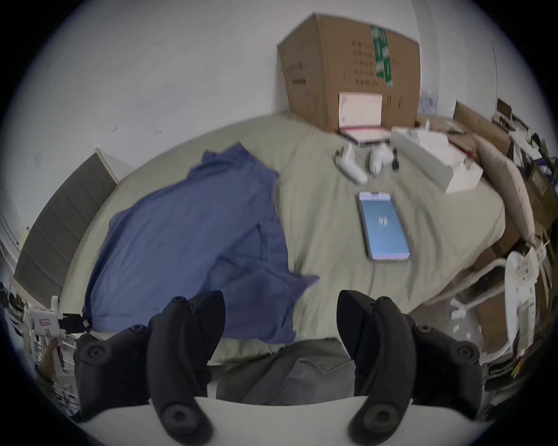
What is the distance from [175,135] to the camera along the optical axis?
2.941 feet

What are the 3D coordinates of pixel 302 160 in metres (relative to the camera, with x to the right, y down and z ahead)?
(0.066, -0.172, 0.427)

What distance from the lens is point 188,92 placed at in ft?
2.37

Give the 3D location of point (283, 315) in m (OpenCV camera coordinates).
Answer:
(0.006, 0.112, 0.181)

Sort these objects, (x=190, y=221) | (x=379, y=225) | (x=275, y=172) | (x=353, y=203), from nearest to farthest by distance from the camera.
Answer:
(x=379, y=225), (x=353, y=203), (x=190, y=221), (x=275, y=172)

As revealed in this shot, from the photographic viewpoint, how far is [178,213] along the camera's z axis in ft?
1.22

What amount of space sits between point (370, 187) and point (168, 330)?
15.38 inches

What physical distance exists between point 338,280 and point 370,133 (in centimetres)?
56.6

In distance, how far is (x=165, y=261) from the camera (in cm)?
27.5

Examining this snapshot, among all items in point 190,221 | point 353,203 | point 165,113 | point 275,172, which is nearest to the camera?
point 353,203

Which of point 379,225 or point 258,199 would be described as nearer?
point 379,225

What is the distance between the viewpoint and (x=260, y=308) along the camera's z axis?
0.19 meters

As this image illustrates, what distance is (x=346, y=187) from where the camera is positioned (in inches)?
13.06

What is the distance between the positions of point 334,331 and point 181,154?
951 mm

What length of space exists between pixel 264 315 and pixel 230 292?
56 mm

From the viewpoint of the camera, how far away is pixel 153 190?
515mm

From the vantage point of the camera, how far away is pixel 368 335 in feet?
0.20

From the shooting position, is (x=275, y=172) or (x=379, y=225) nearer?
(x=379, y=225)

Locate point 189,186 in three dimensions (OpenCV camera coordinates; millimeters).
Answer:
(-270, -111, 447)

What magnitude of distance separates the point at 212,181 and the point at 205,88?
83.5cm

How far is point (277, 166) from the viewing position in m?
0.42

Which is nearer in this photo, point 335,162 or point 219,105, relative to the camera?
point 335,162

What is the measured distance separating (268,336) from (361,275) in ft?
0.49
